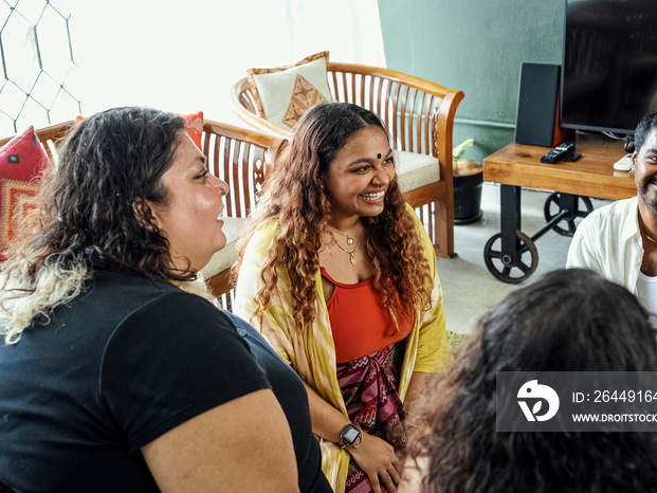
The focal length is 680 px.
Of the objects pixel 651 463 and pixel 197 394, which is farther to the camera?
pixel 197 394

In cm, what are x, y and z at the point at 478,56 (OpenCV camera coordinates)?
(86, -109, 391)

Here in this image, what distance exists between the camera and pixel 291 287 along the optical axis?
1.52 meters

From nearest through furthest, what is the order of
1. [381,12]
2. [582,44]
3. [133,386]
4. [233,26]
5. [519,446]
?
[519,446] < [133,386] < [582,44] < [233,26] < [381,12]

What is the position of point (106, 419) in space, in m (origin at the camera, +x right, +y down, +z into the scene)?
(-0.27, 0.21, 0.83)

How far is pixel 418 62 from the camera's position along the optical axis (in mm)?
4168

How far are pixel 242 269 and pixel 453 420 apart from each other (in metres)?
0.90

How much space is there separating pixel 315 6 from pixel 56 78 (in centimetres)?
153

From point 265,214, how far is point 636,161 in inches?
39.8

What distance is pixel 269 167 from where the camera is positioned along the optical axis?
8.45 ft

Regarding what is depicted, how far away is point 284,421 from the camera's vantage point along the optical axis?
0.91 m

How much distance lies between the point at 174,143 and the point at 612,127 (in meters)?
2.41

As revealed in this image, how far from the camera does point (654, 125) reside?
179cm

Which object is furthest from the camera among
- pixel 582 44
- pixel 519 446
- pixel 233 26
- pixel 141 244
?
pixel 233 26

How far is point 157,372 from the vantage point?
2.71 ft

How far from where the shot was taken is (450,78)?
13.4 feet

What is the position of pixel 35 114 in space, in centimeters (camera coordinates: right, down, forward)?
(-123, -55, 288)

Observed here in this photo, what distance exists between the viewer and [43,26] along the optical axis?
283cm

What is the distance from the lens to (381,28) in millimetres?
4222

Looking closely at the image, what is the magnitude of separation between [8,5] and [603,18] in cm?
240

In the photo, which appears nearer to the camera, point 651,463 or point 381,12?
point 651,463

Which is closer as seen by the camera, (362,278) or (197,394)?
(197,394)

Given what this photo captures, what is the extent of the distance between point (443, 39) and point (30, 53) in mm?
2281
